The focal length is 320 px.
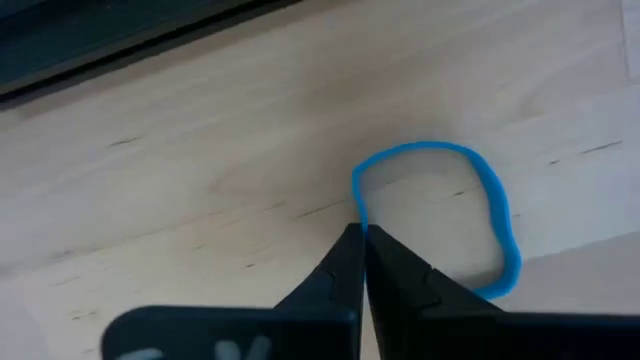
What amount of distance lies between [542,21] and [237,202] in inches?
3.82

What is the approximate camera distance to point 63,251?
0.343ft

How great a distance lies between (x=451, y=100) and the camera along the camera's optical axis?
0.09 metres

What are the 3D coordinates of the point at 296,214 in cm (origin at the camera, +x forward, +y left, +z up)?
(9.9, 0.8, -0.9)

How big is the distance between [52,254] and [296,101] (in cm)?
9.5

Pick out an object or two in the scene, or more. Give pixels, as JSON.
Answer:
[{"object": "blue rubber band", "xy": [470, 216]}]

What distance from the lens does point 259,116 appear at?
0.09 m

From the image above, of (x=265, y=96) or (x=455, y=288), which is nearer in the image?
(x=455, y=288)

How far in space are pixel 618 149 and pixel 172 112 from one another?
5.02 inches

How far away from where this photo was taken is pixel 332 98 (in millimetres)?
90

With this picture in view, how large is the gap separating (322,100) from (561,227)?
0.268ft

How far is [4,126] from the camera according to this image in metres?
0.10

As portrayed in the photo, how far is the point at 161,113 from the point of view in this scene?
0.303 feet

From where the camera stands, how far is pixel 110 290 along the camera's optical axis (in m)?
0.11

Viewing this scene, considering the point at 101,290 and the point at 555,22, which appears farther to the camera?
the point at 101,290

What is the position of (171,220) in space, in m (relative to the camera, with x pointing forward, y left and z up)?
(0.101, 0.047, -0.011)

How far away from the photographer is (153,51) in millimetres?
89
